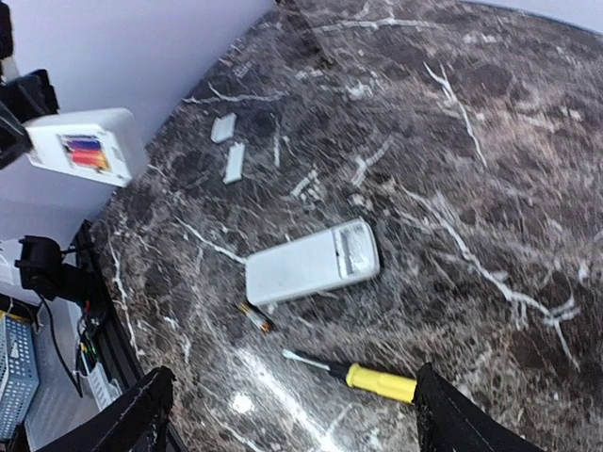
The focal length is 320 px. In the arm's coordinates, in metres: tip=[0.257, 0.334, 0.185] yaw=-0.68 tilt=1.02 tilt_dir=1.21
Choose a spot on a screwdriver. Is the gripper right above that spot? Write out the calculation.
Screwdriver: at (388, 385)
Spot straight below the gripper: (391, 382)
Offset right in the picture ≈ -0.002 m
Offset up in the picture ≈ -0.002 m
Picture right, in the arm's axes = (cos(yaw), sin(yaw)) = (cos(-0.68), sin(-0.68)) = (0.778, -0.629)
Picture up, in the arm's axes = (-sin(yaw), cos(yaw)) = (0.629, 0.778)
Move = offset right × picture right + offset up × picture up = -0.002 × (0.778, -0.629) + (-0.002) × (0.629, 0.778) = (-0.003, 0.000) m
Target = tip + move = (0.257, 0.334) + (-0.003, 0.000) = (0.254, 0.334) m
Length of the move = √((-0.003)² + 0.000²) = 0.003 m
Lined up (within 0.02 m)? 0.003 < 0.02, so yes
